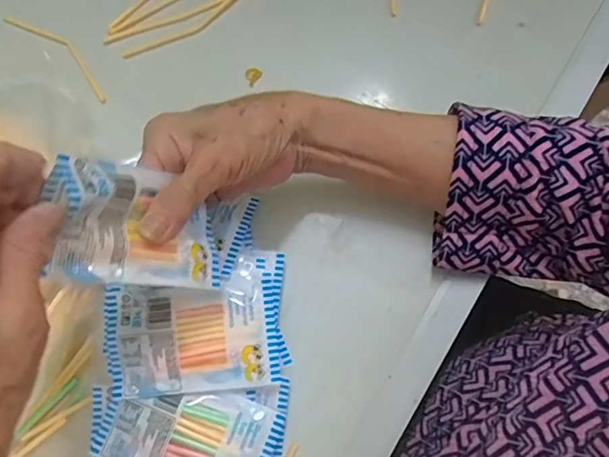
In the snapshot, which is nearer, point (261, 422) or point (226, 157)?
point (226, 157)

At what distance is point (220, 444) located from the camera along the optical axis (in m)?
0.33

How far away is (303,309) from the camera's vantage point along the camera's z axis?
1.203 feet

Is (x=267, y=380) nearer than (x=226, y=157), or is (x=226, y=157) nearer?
(x=226, y=157)

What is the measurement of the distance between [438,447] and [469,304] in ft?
0.34

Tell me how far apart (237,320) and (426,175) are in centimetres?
14.6

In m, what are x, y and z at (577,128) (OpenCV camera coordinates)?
(0.162, -0.059, 0.321)

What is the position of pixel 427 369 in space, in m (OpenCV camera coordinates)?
(0.081, 0.092, 0.352)

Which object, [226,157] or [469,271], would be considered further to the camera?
[469,271]

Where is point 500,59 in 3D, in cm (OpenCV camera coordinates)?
(14.7, -12.7, 40.4)

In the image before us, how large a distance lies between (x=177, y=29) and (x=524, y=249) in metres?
0.31

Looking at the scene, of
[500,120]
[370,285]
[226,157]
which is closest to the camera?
[226,157]

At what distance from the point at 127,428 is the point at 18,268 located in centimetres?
16.1

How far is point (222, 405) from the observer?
331mm

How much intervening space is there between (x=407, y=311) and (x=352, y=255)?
0.174 feet

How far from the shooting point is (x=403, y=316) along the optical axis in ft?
1.19

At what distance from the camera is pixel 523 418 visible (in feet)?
0.98

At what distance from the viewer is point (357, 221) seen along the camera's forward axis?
0.38 m

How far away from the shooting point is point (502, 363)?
1.293 feet

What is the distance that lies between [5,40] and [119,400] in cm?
29.9

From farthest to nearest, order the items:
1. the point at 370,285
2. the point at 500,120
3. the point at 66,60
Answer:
the point at 66,60, the point at 370,285, the point at 500,120

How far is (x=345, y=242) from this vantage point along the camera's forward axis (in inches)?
14.81

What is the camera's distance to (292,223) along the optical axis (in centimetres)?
38.0
